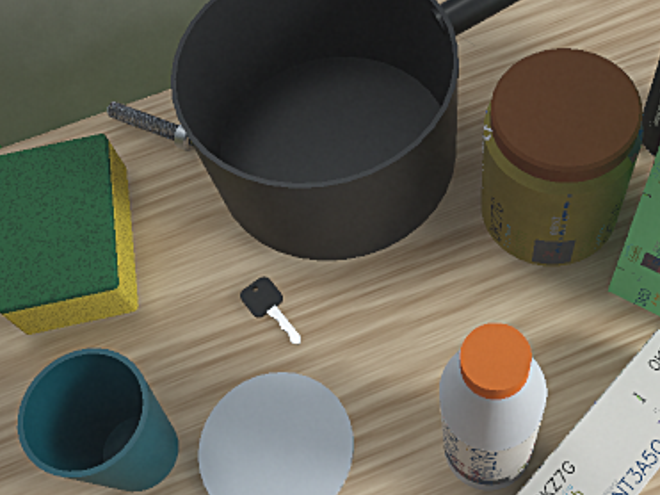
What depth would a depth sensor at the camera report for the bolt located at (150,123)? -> 61.4 centimetres
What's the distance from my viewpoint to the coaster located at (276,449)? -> 50.6 centimetres
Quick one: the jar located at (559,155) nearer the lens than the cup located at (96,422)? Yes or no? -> yes
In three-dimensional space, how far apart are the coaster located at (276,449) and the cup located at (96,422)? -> 10.4 centimetres
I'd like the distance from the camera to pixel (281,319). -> 54.4 centimetres
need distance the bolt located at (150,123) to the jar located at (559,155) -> 29.8 centimetres
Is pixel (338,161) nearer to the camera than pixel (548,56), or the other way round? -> pixel (548,56)
